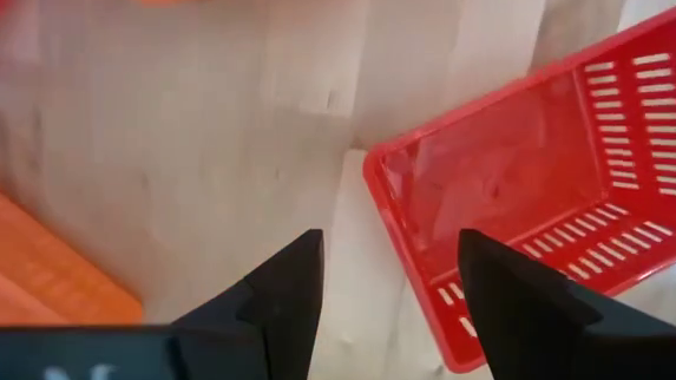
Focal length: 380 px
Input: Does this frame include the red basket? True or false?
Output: True.
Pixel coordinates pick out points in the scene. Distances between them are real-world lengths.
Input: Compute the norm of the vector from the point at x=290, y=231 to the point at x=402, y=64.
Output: 10.3 centimetres.
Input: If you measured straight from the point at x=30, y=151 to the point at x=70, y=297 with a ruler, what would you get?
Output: 6.8 centimetres.
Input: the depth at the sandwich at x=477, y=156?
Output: No sandwich visible.
